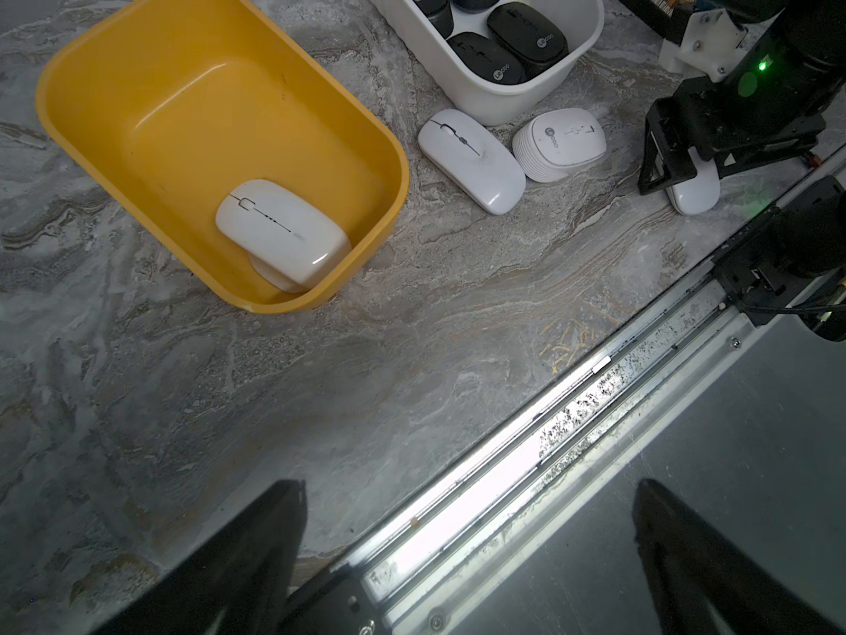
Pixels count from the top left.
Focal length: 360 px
Q1. Please give the horizontal and the vertical move that line up the jaws with the yellow bin at pixel (185, 102).
A1. 0.255 m left; 0.094 m up.

Q2. What's the tool-frame vertical offset between the gripper's line and the white mouse at pixel (460, 144)?
A2. 0.062 m up.

Q3. Where does the white mouse at pixel (460, 144) sit laterally compared with the fingertips?
A3. 0.008 m left.

Q4. Along the gripper's pointing direction, would the yellow bin at pixel (185, 102) lie beyond a 0.38 m advance? Write 1 for yes and 0 for no.
A4. 0

